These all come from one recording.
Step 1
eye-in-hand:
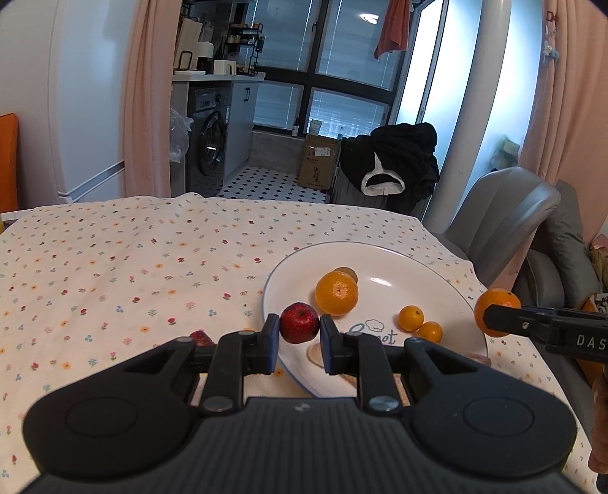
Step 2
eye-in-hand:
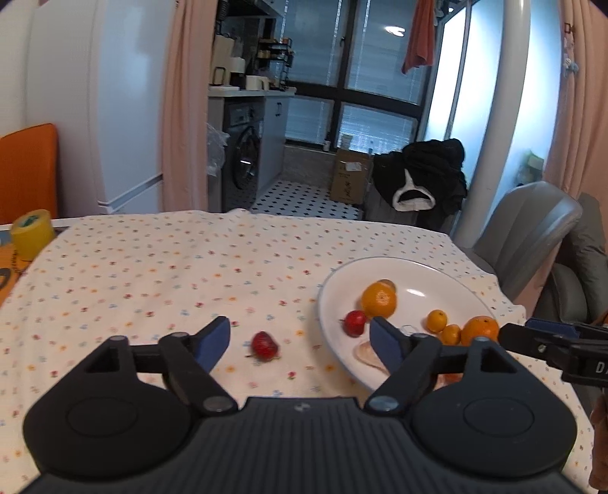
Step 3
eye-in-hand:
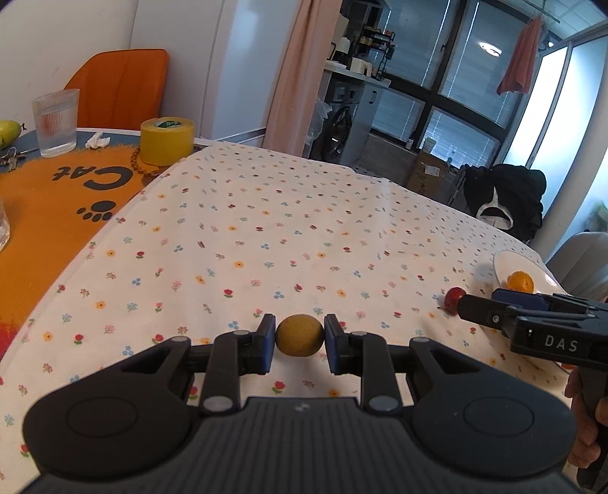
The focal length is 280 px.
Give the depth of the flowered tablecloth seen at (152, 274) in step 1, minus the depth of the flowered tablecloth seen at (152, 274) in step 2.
-4.5 cm
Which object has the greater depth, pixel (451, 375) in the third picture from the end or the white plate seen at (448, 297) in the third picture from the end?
The white plate seen at (448, 297) in the third picture from the end
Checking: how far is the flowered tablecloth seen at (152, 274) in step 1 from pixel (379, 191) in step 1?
102.1 cm
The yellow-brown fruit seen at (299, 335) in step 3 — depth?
13.2 cm
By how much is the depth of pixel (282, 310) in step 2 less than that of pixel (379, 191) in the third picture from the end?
82.7 cm
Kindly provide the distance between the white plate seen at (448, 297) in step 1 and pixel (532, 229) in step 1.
73.5 cm
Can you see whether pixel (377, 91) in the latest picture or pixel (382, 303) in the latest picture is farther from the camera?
Pixel (377, 91) in the latest picture
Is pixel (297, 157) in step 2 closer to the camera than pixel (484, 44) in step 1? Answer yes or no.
No
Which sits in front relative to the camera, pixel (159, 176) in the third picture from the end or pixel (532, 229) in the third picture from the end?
Pixel (532, 229) in the third picture from the end
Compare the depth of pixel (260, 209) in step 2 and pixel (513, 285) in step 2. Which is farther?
Pixel (260, 209) in step 2
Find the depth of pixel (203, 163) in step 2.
119.5 cm
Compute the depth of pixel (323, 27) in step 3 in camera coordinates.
87.6 cm
